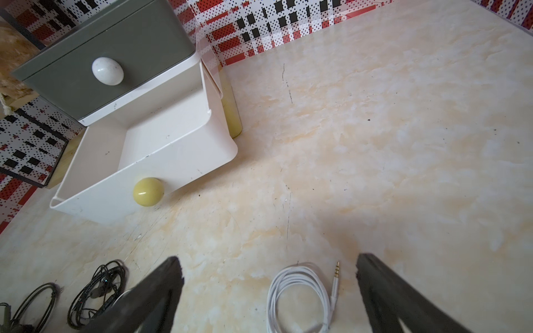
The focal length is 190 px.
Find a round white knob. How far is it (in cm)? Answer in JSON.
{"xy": [108, 72], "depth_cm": 21.9}
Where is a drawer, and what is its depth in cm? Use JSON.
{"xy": [145, 42], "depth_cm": 22.7}
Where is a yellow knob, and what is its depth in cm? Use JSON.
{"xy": [148, 190], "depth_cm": 19.5}
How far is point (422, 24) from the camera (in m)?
0.364
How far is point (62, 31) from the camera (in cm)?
52.7
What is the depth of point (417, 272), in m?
0.172
